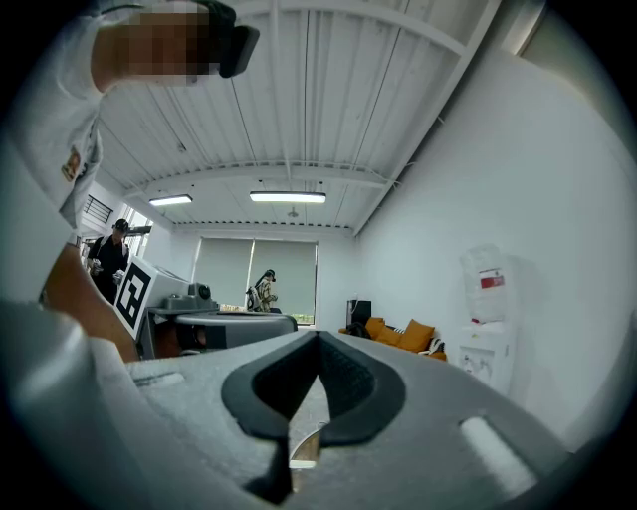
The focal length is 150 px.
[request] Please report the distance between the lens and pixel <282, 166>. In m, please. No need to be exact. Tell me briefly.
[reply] About 2.2 meters.
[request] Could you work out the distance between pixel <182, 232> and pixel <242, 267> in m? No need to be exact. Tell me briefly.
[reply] I'd say 2.4 meters.
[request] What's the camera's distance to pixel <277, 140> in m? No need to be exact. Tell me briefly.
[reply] The depth is 1.7 meters.
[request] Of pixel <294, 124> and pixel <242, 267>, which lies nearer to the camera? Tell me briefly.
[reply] It looks like pixel <294, 124> is nearer.
